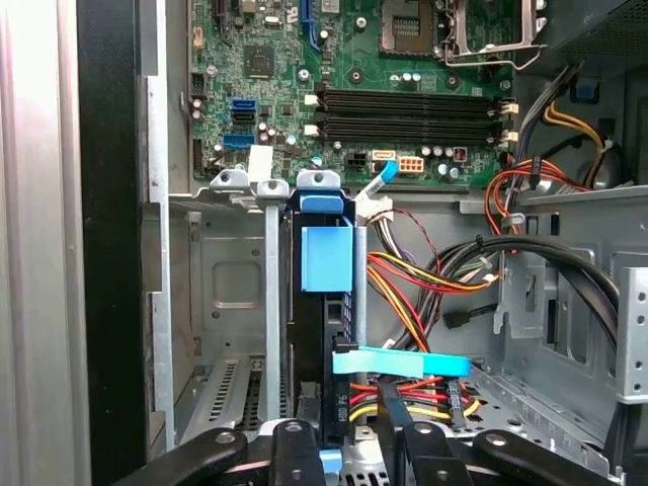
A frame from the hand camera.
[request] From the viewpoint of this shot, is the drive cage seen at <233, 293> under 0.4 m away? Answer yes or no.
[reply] Yes
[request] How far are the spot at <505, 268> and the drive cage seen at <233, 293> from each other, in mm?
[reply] Estimated: 199 mm.
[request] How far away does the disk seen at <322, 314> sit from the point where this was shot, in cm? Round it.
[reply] The depth is 17 cm.
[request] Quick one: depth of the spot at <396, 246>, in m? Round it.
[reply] Somewhere near 0.29 m.
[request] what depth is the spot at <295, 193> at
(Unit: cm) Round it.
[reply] Somewhere near 16 cm.
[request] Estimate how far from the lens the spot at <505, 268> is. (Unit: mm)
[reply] Estimated at 274 mm.
